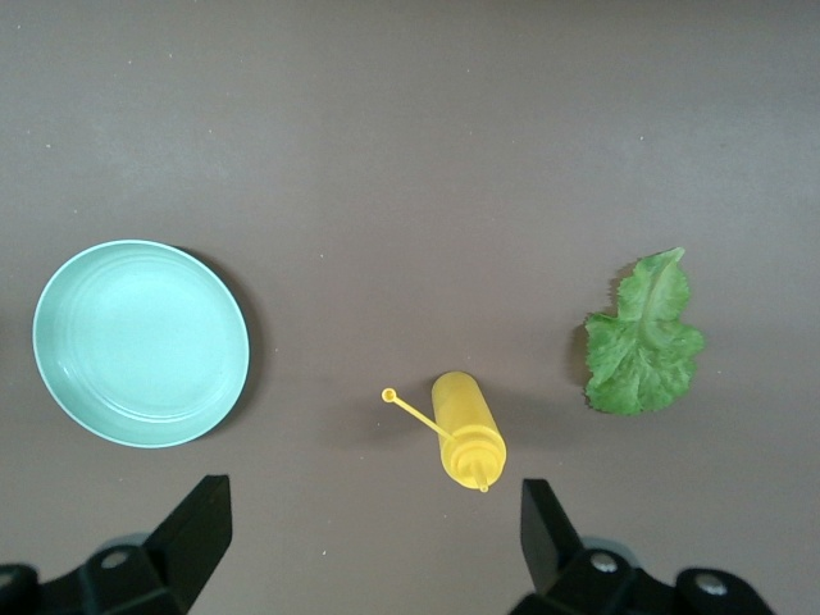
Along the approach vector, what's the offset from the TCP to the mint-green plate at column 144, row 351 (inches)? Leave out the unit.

12.4

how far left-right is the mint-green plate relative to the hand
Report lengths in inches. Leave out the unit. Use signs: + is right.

-9.7

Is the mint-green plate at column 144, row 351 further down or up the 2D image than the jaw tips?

Up

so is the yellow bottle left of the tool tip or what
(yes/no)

No

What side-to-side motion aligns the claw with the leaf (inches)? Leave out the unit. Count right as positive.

+9.3

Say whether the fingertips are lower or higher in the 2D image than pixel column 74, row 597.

Higher

